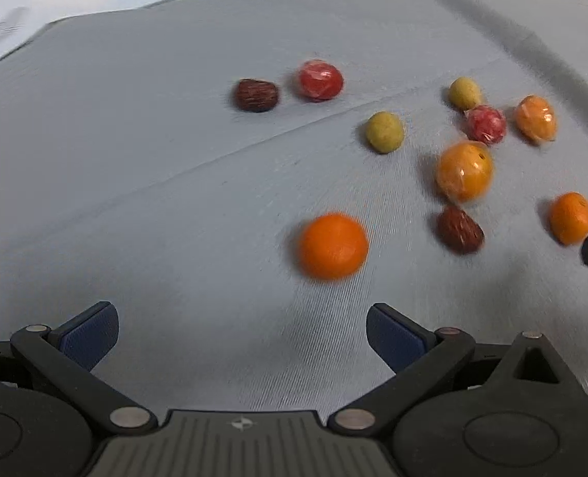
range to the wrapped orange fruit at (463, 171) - 215 mm.
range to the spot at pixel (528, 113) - 255 mm.
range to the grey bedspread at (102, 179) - 218 mm.
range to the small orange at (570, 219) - 219 mm.
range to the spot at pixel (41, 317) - 181 mm.
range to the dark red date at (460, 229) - 216 mm.
